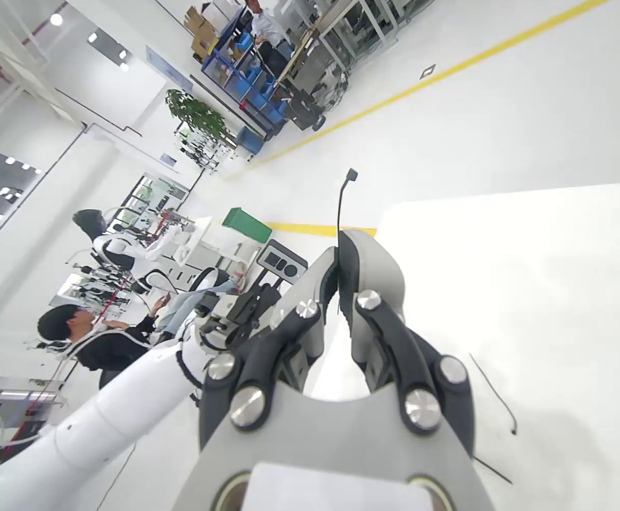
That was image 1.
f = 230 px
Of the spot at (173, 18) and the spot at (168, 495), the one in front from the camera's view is the spot at (168, 495).
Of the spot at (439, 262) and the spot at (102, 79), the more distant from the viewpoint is the spot at (102, 79).
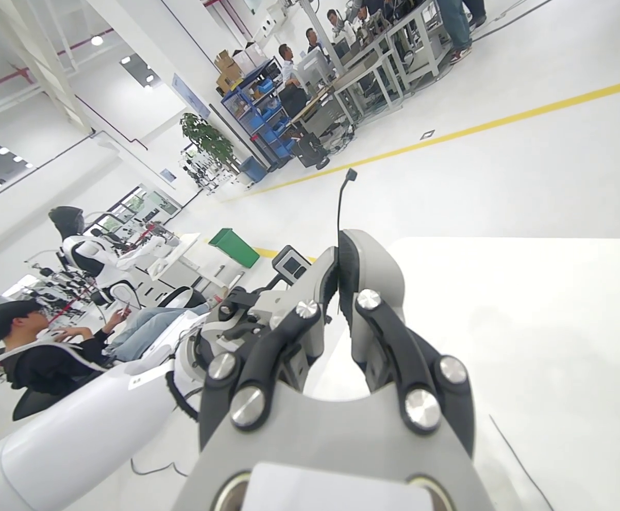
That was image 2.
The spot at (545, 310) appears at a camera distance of 0.3 m.
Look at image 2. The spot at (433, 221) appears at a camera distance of 1.4 m.
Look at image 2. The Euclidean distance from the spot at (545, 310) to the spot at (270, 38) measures 6.3 m.
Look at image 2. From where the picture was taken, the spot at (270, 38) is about 4.6 m away.
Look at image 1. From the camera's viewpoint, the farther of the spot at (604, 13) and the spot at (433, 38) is the spot at (433, 38).
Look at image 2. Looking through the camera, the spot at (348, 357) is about 0.4 m away.
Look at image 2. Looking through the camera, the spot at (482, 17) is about 2.9 m away.
